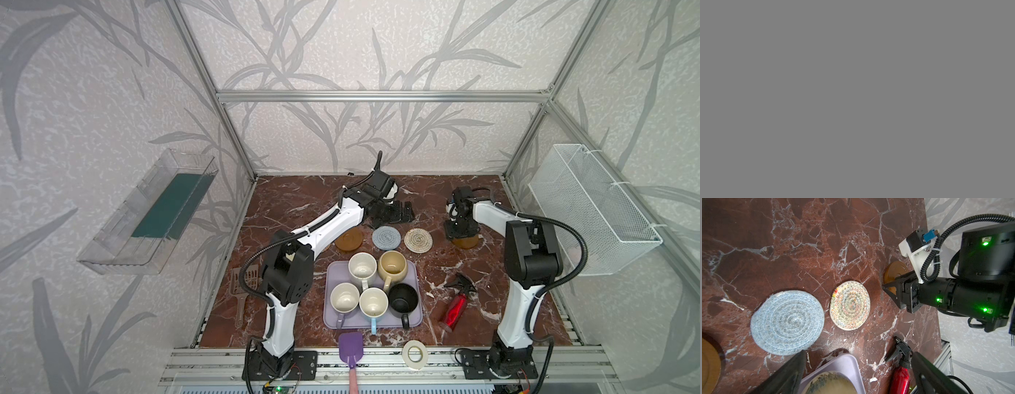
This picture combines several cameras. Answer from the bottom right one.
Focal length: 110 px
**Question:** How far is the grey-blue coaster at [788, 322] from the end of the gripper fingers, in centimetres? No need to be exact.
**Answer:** 15cm.

